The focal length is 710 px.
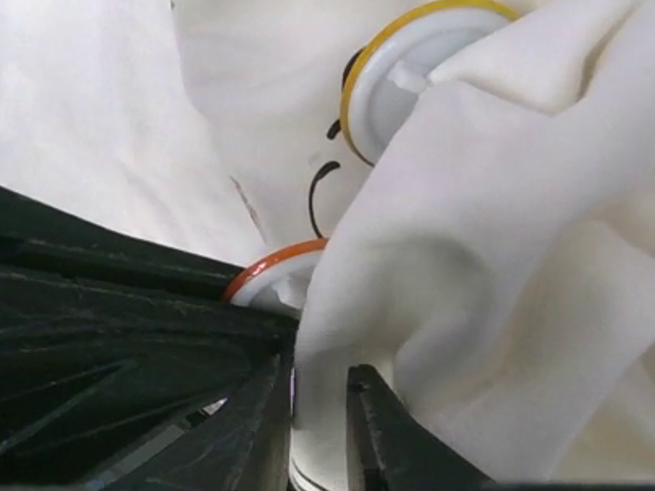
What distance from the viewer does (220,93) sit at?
0.202 metres

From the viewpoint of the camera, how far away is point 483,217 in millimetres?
109

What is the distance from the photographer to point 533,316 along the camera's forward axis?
4.60 inches

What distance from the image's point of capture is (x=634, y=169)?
0.356 ft

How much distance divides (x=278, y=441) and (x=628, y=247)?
6.8 cm

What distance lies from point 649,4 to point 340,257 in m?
0.062

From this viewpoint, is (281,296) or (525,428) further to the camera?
(281,296)

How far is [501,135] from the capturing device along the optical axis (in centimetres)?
11.4

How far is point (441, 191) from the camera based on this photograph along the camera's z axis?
0.368 ft

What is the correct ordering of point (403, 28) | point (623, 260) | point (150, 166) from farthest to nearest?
point (150, 166), point (403, 28), point (623, 260)

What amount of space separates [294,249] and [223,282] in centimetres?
1.7

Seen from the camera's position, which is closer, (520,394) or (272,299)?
(520,394)

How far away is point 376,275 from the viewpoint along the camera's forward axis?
121 millimetres

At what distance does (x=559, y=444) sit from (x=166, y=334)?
7.2cm

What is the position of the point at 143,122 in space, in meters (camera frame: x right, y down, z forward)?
(-0.066, -0.044, 0.258)

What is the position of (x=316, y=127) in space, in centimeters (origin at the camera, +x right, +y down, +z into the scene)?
(-0.3, -3.0, 18.4)

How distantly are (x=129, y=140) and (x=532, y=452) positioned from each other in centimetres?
20.1

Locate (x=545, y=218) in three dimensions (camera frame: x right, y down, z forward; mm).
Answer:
(34, -4, 109)

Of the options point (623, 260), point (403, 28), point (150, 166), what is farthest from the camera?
point (150, 166)

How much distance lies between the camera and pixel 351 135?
0.148 metres

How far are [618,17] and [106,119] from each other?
0.204m

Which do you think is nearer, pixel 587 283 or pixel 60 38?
pixel 587 283

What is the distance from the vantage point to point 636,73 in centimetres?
10.7
